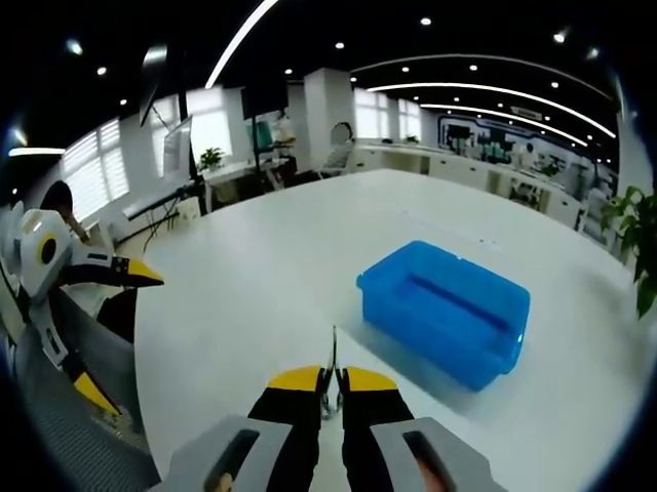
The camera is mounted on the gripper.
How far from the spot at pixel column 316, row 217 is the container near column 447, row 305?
13.8 inches
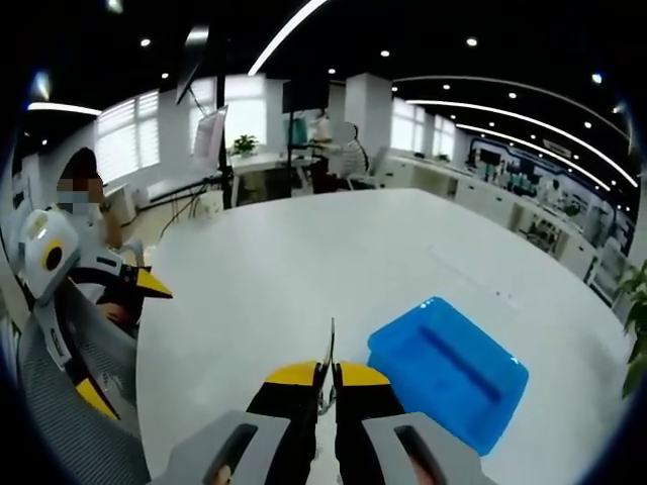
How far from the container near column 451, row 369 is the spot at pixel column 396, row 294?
5.9 inches
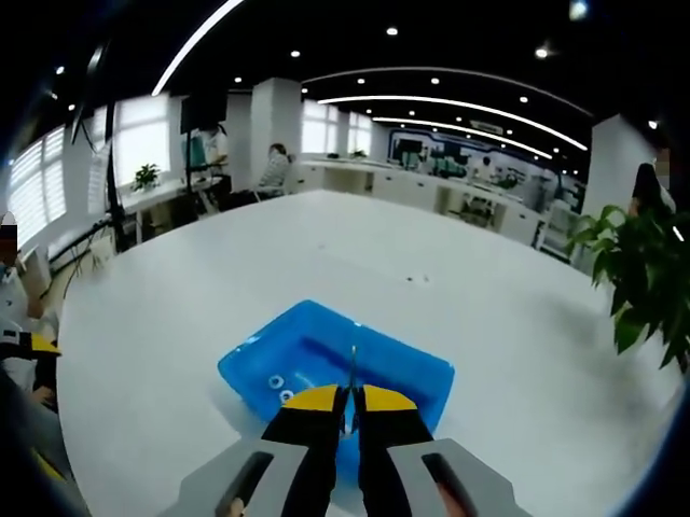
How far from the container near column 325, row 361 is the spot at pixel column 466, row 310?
9.3 inches
